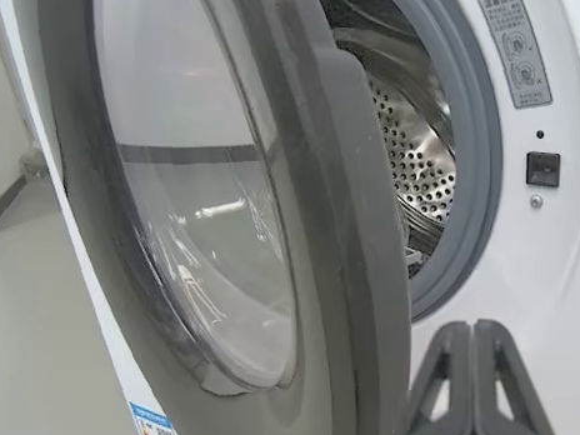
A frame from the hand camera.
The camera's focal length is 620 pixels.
What's the length of the vector from the surface at <559, 304> to the surface at <526, 141>? A rough figure will do. Reply in plain English.

~11 cm

How far from the camera would you say the surface at <490, 24> is? A rough figure will do. Reply in plain English.

Estimated at 35 cm.

Given 100 cm, is the surface at <126, 204> nearer the camera than that? Answer yes or no.

yes

Does the surface at <559, 304> lie farther from the camera than the surface at <329, 113>? Answer yes or no.

yes

